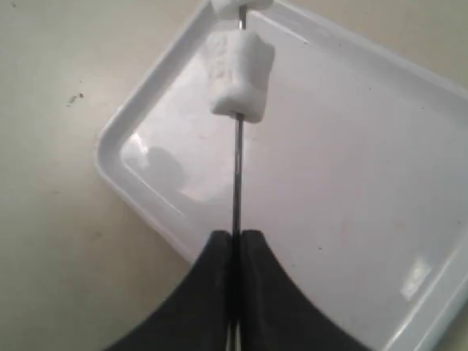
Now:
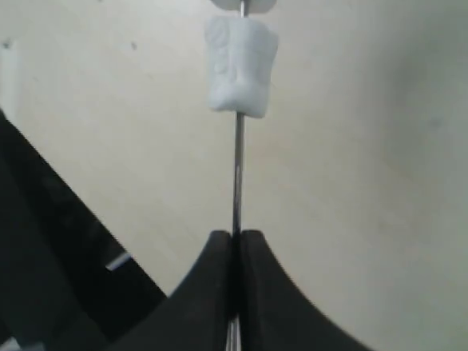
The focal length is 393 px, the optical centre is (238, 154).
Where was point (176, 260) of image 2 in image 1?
out of view
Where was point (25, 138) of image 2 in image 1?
out of view
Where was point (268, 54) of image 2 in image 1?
moved
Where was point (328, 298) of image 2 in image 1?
out of view
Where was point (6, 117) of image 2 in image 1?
out of view
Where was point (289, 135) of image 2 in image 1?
out of view
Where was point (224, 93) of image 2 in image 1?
moved
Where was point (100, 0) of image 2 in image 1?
out of view
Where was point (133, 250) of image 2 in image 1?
out of view
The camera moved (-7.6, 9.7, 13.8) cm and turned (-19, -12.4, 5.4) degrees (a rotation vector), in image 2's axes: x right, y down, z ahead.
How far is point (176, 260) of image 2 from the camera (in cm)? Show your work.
Same point in image 1: out of view, so can't triangulate
Depth: about 22.9 cm
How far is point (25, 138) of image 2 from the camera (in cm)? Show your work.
Same point in image 1: out of view, so can't triangulate
Depth: about 29.4 cm
